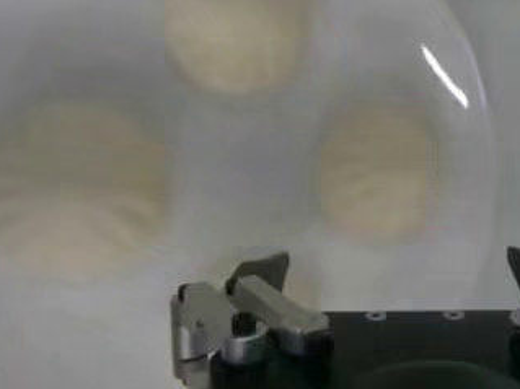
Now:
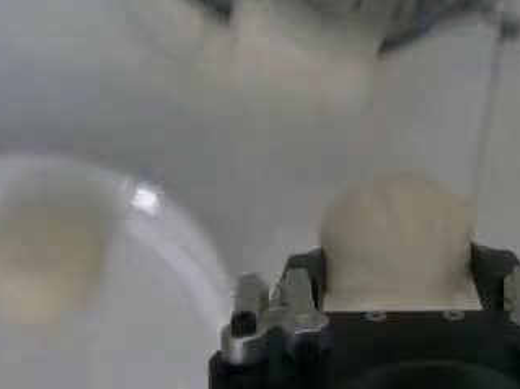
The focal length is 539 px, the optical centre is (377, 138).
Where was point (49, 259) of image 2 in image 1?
out of view
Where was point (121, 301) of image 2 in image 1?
[351, 36]
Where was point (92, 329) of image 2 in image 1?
[325, 74]
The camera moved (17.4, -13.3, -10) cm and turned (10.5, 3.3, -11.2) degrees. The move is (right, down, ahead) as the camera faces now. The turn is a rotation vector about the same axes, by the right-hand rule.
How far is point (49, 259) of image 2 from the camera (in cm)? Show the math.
In image 1: out of view, so can't triangulate
Depth by eye ≈ 39.6 cm
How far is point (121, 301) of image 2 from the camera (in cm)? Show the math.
In image 1: (351, 36)
Lens distortion: small
Corrected for the turn = (351, 36) rotated by (-10.5, -3.3, 11.2) degrees = (331, 129)
Parallax in x = 331 − 121 = 210 px
Pixels from centre = 331 − 377 = -46 px
Depth = (focal length × move right − pixels from centre × move ahead) / parallax = (539 × 17.4 − (-46) × (-10)) / 210 = (9378.6 − 460) / 210 = 8918.6 / 210 = 42.5 cm
